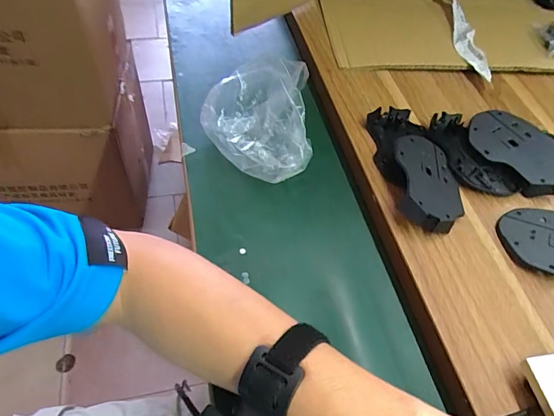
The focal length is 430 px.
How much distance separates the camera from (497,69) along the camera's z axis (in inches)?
22.41

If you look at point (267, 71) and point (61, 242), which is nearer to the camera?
point (61, 242)

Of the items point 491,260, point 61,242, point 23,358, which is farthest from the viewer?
point 23,358

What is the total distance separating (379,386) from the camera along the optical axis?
25.6 cm

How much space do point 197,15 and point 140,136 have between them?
0.73 m

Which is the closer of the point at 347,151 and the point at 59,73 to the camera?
the point at 347,151

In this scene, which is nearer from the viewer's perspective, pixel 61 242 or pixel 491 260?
pixel 61 242

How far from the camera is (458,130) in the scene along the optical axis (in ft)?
1.59

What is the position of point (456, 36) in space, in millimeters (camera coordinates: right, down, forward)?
(249, -238, 597)

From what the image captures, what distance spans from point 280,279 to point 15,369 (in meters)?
0.92

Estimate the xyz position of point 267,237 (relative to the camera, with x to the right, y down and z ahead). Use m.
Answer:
(-0.009, 0.029, 0.423)

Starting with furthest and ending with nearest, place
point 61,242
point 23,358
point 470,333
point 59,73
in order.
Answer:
point 23,358 → point 59,73 → point 470,333 → point 61,242

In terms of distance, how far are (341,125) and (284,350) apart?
295mm

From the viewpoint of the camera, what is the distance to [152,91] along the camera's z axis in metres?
1.64

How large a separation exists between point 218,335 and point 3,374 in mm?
974

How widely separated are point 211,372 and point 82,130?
0.81 metres

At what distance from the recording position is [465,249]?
397 mm

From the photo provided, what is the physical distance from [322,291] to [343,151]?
0.17m

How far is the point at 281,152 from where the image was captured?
459 millimetres

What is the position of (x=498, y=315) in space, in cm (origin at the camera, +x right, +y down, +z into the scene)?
(18.5, 9.0, 36.0)

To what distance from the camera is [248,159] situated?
1.480 ft

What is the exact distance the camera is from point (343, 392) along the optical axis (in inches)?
9.80

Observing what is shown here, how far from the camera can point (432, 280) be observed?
0.38m
